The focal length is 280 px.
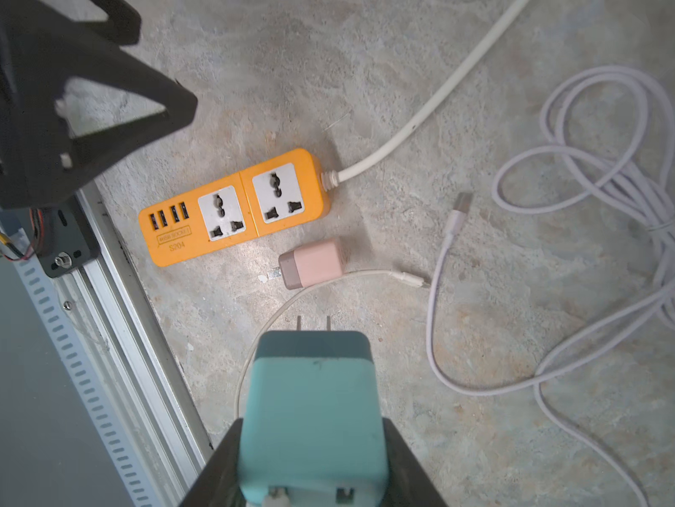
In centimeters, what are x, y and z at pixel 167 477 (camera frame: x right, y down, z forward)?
(-20.3, 24.9, 30.6)

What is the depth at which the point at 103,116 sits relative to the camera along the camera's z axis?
255mm

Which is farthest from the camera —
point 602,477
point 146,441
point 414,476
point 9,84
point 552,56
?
point 146,441

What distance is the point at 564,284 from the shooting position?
0.756 feet

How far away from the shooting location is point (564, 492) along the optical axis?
254 mm

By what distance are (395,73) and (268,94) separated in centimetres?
10.1

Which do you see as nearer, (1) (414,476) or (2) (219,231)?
(1) (414,476)

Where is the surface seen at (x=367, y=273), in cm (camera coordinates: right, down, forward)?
(2.4, 1.7, 24.6)

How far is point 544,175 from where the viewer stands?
0.726 ft

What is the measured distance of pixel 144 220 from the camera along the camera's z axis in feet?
0.766

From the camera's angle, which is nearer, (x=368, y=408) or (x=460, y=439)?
(x=368, y=408)

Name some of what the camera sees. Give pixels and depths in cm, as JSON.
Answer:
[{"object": "orange power strip", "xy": [236, 206], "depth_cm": 22.2}, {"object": "teal plug adapter", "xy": [311, 409], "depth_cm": 7.5}, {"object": "pink plug adapter", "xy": [316, 263], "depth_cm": 21.6}]

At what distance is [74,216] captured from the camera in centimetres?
26.1

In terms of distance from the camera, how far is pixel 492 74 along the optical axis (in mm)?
216

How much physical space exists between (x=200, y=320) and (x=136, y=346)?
8.8 cm

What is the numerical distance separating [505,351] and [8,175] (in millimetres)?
322

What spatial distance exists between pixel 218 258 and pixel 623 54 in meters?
0.323

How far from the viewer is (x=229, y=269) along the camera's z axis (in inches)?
10.28
